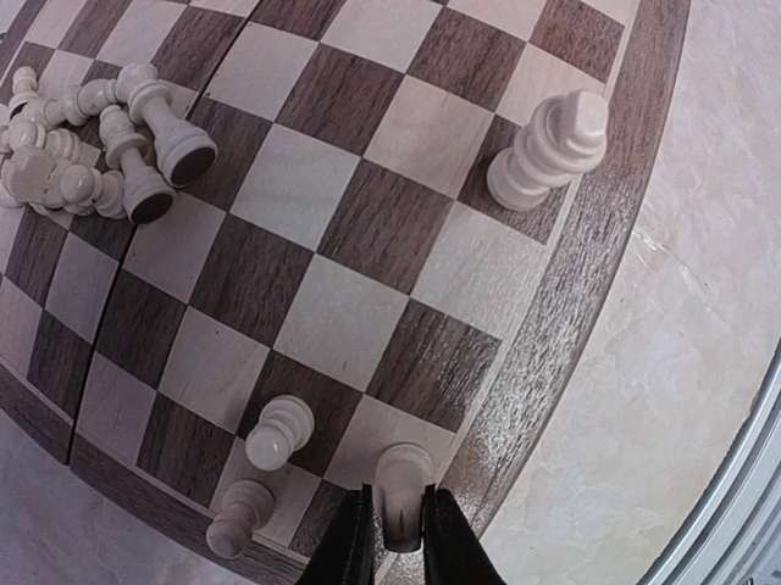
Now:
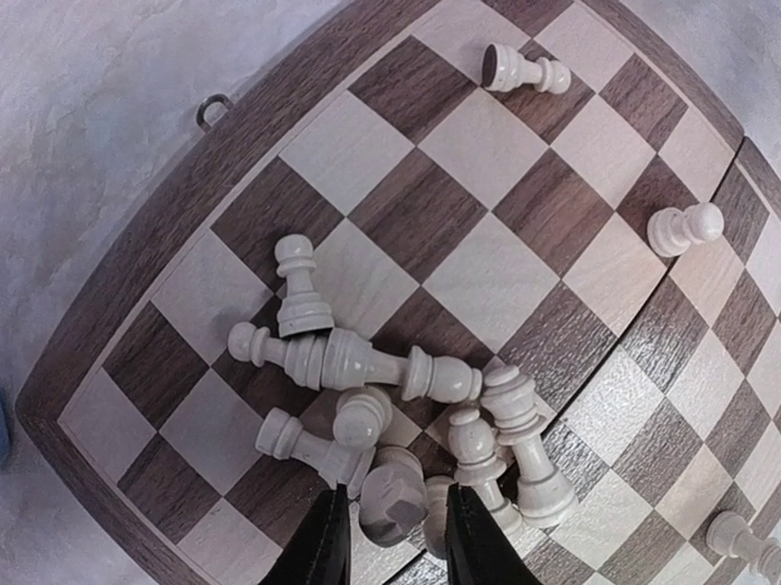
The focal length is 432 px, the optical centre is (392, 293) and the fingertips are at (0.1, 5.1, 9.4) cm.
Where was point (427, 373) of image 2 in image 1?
[73, 97]
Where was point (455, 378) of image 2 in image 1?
[93, 89]
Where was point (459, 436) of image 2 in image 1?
[102, 129]
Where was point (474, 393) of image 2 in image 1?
[109, 94]
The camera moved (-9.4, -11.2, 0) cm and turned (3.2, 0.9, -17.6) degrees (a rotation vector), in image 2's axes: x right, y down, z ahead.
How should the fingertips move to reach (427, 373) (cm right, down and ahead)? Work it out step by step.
Same point in image 1: (73, 97)
Lens distortion: too large to triangulate
Estimated depth ≈ 11.0 cm
Right of the camera = (x − centre x) × depth ÷ focal length = (427 − 392) × 11.0 ÷ 432 = 0.9 cm
Down from the camera = (y − centre y) × depth ÷ focal length = (373 − 293) × 11.0 ÷ 432 = 2.0 cm
From the fingertips = (right, down, depth) − fingertips = (0.9, 2.0, 11.0) − (0.1, 5.1, 9.4) = (0.8, -3.1, 1.6) cm
Is that point where the fingertips would close? no
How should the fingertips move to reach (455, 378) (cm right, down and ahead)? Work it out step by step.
Same point in image 1: (93, 89)
Lens distortion: too large to triangulate
Estimated depth ≈ 11.0 cm
Right of the camera = (x − centre x) × depth ÷ focal length = (455 − 392) × 11.0 ÷ 432 = 1.6 cm
Down from the camera = (y − centre y) × depth ÷ focal length = (378 − 293) × 11.0 ÷ 432 = 2.2 cm
From the fingertips = (right, down, depth) − fingertips = (1.6, 2.2, 11.0) − (0.1, 5.1, 9.4) = (1.5, -2.9, 1.6) cm
Is that point where the fingertips would close? no
